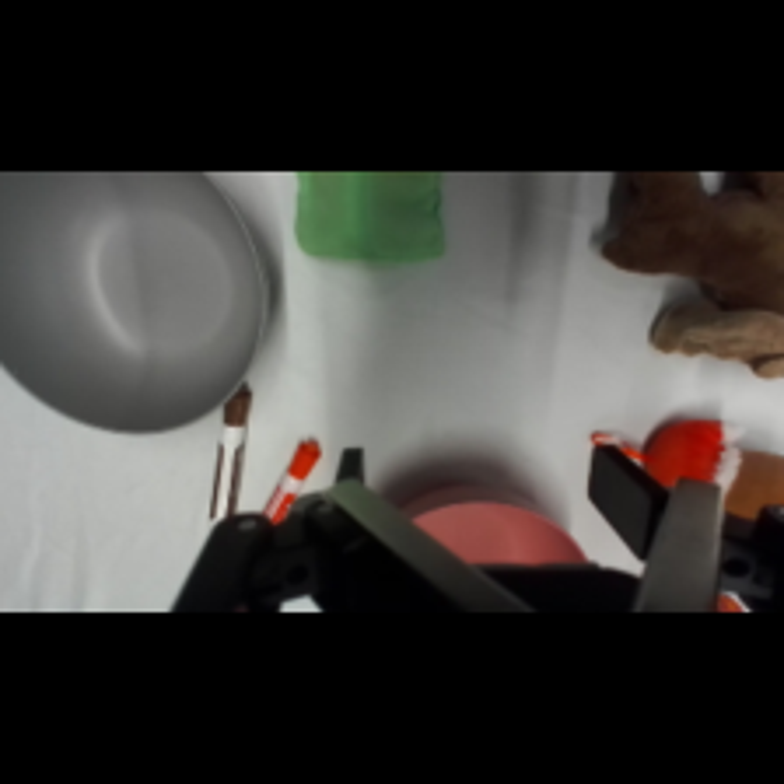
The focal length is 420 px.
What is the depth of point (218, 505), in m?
0.334
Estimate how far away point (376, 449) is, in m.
0.336
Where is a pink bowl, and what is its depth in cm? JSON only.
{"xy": [481, 523], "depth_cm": 35.0}
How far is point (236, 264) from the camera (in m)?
0.293
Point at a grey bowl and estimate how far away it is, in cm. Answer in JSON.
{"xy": [124, 299], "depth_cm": 30.1}
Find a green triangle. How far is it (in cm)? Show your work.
Location: (369, 215)
Opposite edges: (295, 218), (439, 218)
Span in the image = 439 − 295 = 144 px
Real span ≈ 9.2 cm
Depth = focal length × real span ÷ span in the image = 420 × 9.2 ÷ 144 = 26.8 cm
